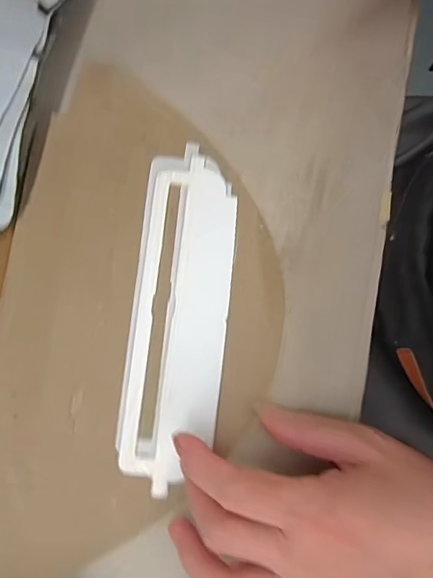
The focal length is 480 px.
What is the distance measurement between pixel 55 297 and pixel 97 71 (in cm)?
13.9

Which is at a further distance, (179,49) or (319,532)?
(179,49)

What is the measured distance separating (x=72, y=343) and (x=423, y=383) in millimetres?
292

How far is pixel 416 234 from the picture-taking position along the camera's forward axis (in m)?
0.406

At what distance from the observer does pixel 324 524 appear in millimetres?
207

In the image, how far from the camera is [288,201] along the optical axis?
292 millimetres

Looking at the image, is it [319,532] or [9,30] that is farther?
[9,30]

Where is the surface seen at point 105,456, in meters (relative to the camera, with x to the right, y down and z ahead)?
(-0.060, 0.092, 0.273)

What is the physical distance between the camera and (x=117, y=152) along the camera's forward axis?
307 mm

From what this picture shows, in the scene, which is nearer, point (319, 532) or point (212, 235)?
point (319, 532)

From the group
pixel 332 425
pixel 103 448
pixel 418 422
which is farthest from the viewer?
pixel 418 422

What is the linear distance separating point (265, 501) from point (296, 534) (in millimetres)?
19

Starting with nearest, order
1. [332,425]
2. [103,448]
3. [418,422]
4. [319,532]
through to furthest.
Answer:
[319,532] → [332,425] → [103,448] → [418,422]

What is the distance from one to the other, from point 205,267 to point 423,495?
165 mm

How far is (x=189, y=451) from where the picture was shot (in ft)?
0.799

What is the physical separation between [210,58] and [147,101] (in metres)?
0.047

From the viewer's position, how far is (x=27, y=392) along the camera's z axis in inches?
11.00

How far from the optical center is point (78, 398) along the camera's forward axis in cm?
28.3

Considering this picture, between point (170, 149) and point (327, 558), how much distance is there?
0.240 meters

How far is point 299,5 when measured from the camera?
0.989 feet

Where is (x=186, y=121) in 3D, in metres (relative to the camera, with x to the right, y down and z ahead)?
(-0.018, -0.105, 0.303)

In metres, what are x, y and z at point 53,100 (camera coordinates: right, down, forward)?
(-0.098, -0.114, 0.297)

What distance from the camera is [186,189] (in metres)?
0.296
